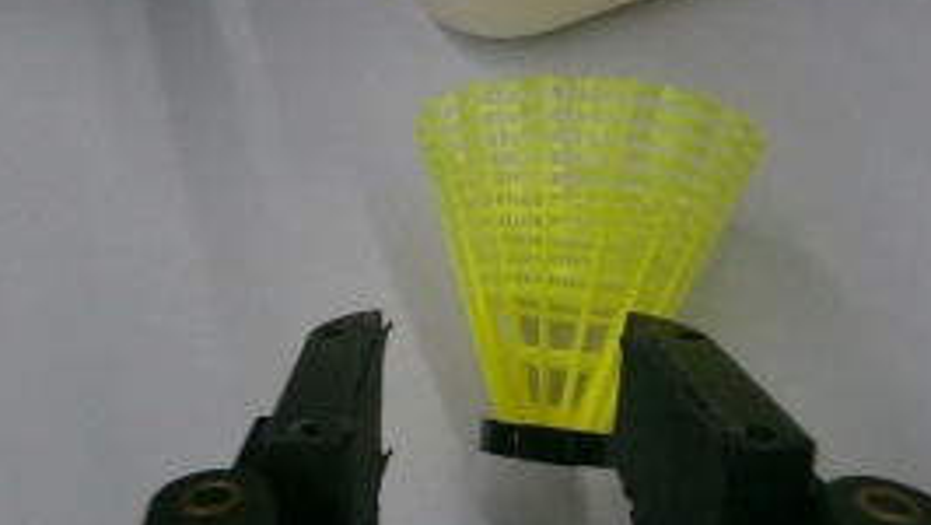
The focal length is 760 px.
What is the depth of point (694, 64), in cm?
18.9
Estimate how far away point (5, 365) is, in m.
0.188
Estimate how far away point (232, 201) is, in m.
0.196
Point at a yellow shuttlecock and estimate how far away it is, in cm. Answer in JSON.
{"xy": [589, 166], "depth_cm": 13.0}
